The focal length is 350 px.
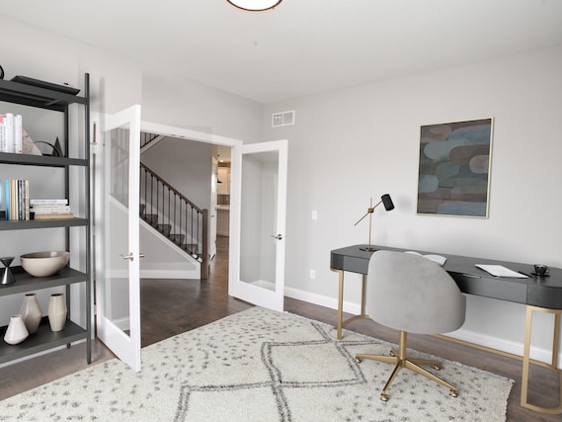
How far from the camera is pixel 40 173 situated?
2.77 meters

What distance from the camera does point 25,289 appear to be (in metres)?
2.36

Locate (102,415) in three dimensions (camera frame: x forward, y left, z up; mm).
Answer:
(2082, 1078, -1233)

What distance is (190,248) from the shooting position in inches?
238

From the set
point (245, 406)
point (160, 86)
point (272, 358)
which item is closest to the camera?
point (245, 406)

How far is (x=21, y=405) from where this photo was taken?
2.17 metres

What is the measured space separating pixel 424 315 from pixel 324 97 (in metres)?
2.86

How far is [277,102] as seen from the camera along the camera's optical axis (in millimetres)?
4699

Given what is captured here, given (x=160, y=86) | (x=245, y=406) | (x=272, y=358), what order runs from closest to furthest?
(x=245, y=406), (x=272, y=358), (x=160, y=86)

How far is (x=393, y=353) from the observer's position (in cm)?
280

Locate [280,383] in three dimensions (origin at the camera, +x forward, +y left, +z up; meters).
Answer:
(2.47, 0.01, -1.23)

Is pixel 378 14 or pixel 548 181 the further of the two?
pixel 548 181

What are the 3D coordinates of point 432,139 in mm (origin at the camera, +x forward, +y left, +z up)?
(3424, -1496, 704)

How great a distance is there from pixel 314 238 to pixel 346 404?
7.59 ft

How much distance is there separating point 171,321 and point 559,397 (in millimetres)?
3337

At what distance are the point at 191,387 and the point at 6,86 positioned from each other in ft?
7.61

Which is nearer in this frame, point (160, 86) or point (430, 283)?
point (430, 283)

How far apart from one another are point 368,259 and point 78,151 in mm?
2675

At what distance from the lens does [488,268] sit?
261cm

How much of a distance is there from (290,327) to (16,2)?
344cm

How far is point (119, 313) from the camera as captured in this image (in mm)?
2898

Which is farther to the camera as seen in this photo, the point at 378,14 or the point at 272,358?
the point at 272,358

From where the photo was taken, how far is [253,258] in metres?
4.44
